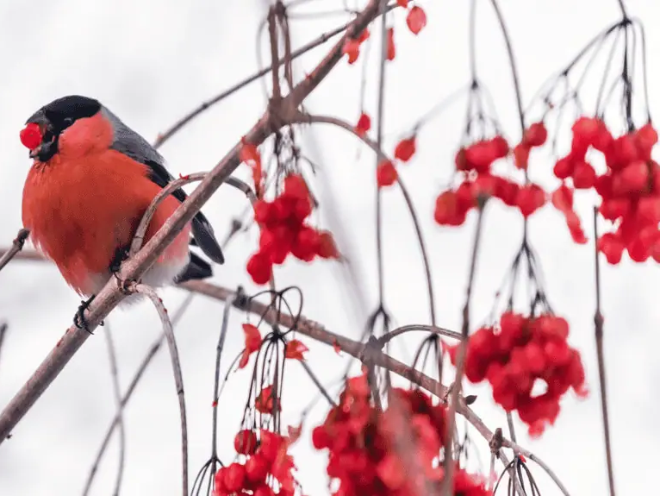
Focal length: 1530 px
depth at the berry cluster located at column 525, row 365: 0.70 m
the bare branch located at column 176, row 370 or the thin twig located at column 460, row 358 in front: The thin twig
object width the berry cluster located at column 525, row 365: 0.06 m
